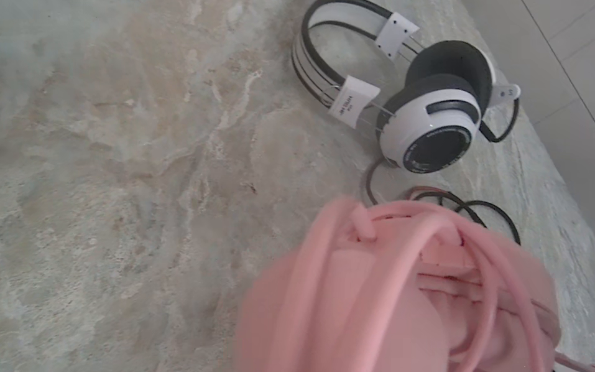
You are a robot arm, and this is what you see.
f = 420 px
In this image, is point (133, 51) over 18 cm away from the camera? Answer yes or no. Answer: Yes.
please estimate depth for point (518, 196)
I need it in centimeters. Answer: About 59.7 cm.
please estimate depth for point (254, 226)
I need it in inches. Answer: 14.4 in.
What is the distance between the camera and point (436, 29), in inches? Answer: Looks like 26.0 in.
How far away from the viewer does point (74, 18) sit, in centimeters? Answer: 35.6 cm, roughly.
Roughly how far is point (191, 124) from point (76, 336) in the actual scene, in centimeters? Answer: Somewhere around 19.2 cm.
